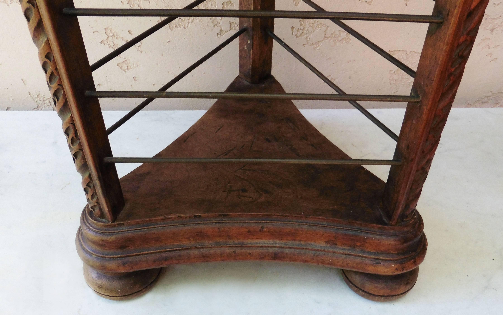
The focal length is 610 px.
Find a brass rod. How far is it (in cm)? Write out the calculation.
Pixel: (259, 13)
Edge pixels: (63, 10), (443, 19)
Apparent span = √((443 − 63)² + (19 − 10)²) = 380 px
True span ≈ 30.2 cm
Depth = focal length × true span ÷ apparent span = 610 × 30.2 ÷ 380 = 48.5 cm
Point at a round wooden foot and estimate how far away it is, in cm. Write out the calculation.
Pixel: (380, 285)
Edge pixels: (346, 284), (415, 284)
Apparent span = 415 − 346 = 69 px
True span ≈ 6.7 cm
Depth = focal length × true span ÷ apparent span = 610 × 6.7 ÷ 69 = 59.2 cm
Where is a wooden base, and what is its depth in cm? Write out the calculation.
Pixel: (252, 201)
Edge pixels: (86, 208), (418, 216)
Apparent span = √((418 − 86)² + (216 − 208)²) = 332 px
True span ≈ 32.1 cm
Depth = focal length × true span ÷ apparent span = 610 × 32.1 ÷ 332 = 59.0 cm
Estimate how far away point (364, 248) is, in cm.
57.4
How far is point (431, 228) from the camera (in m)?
0.695
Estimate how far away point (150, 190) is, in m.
0.610
